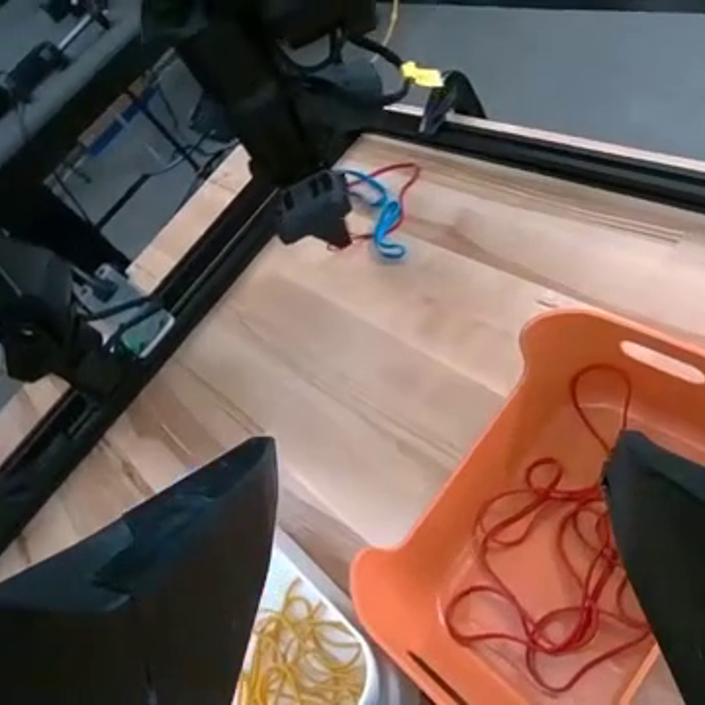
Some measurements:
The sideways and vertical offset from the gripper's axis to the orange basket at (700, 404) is 15.5 cm right and 9.0 cm down.
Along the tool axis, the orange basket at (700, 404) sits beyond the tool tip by 21.4 cm.
